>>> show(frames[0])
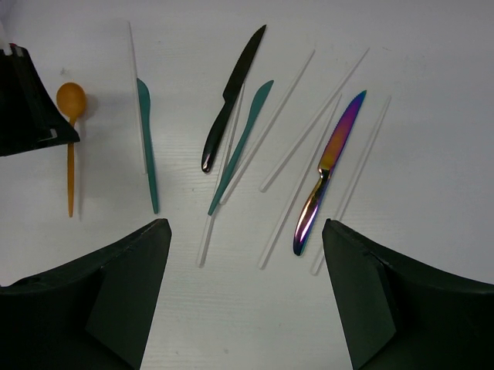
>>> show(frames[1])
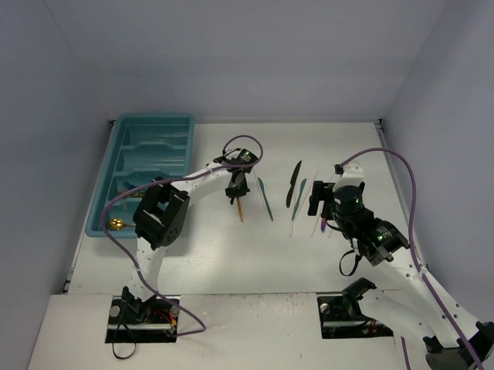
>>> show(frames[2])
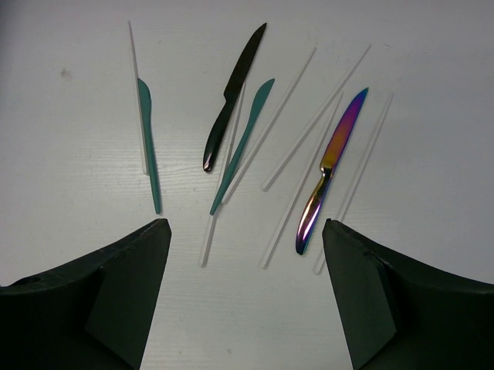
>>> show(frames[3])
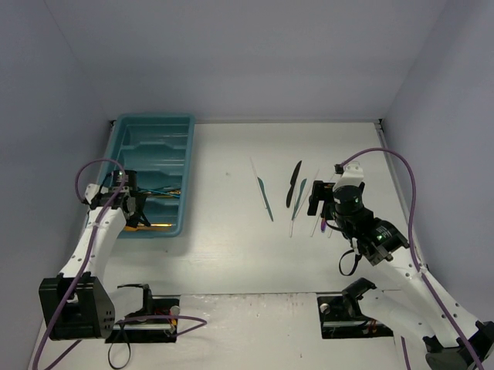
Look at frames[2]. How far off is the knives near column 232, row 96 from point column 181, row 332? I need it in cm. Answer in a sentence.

Going straight from point column 181, row 332 to the knives near column 232, row 96 covers 28.2 cm.

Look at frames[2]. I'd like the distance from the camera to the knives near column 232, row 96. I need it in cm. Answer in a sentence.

Relative to the camera, the knives near column 232, row 96 sits at a depth of 38.2 cm.

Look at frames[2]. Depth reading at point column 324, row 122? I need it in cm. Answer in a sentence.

The camera sees point column 324, row 122 at a depth of 36.4 cm.

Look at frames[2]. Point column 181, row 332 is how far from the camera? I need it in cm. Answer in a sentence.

Point column 181, row 332 has a depth from the camera of 32.9 cm.

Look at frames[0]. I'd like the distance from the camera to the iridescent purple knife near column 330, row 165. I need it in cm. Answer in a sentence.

The iridescent purple knife near column 330, row 165 sits 34.9 cm from the camera.

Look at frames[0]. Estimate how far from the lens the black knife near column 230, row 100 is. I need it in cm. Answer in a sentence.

From where the picture was taken, the black knife near column 230, row 100 is about 38.2 cm away.

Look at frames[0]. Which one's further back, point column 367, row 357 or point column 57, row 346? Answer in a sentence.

Between point column 367, row 357 and point column 57, row 346, the object deeper in the scene is point column 367, row 357.

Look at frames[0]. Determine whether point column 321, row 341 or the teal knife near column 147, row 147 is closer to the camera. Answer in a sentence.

Looking at point column 321, row 341 and the teal knife near column 147, row 147, what sits nearer the lens is point column 321, row 341.

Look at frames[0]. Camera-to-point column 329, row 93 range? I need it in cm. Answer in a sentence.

The camera is separated from point column 329, row 93 by 37.4 cm.

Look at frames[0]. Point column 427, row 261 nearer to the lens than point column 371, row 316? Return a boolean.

False

